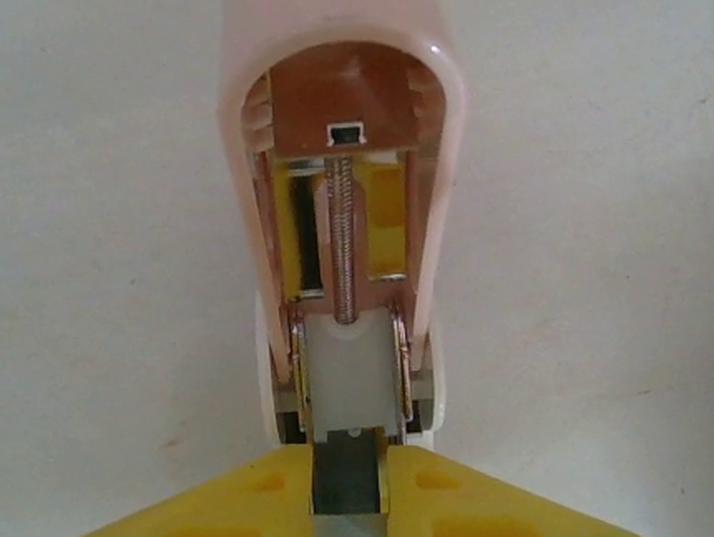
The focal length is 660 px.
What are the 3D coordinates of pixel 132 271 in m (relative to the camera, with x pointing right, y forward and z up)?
(-0.040, 0.116, -0.001)

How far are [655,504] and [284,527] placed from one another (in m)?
0.085

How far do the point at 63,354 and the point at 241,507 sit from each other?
5.9cm

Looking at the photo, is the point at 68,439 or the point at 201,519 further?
the point at 68,439

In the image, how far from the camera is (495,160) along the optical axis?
119mm

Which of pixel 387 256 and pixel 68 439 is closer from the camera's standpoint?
pixel 387 256

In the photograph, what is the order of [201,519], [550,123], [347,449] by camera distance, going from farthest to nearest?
[550,123]
[347,449]
[201,519]

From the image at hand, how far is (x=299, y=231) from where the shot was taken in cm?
8.6

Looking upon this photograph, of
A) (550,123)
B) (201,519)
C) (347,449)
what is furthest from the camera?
(550,123)

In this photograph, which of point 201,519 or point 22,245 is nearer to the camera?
point 201,519

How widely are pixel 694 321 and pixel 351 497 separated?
2.87 inches

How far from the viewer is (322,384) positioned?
98 millimetres

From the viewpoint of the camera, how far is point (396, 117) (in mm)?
67

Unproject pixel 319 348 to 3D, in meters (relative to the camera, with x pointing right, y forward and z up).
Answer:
(-0.006, 0.097, -0.012)

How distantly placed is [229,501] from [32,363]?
60mm

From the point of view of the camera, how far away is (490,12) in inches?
4.64

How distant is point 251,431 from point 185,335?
0.021 meters

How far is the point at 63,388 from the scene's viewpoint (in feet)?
0.383

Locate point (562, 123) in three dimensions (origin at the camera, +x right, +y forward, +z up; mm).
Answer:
(38, 120, 27)

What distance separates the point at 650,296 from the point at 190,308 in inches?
3.33

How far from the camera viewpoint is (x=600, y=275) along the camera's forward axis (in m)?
0.122

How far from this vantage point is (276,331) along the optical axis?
0.091m

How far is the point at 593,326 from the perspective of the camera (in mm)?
122
